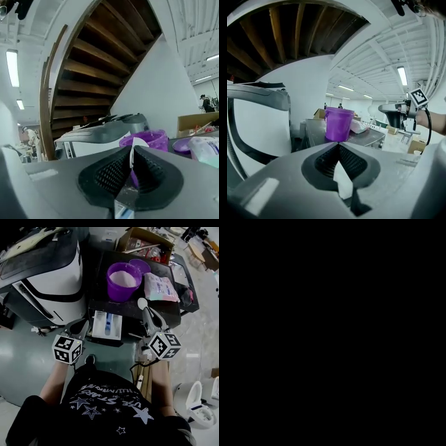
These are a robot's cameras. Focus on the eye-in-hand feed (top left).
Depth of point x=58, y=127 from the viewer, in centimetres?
153.2
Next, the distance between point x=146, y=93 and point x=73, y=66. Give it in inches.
50.1
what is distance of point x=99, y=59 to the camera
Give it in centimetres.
110.3
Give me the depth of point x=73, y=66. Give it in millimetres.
1030
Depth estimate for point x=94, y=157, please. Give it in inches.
2.9
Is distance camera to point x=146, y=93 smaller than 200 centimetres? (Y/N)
Y
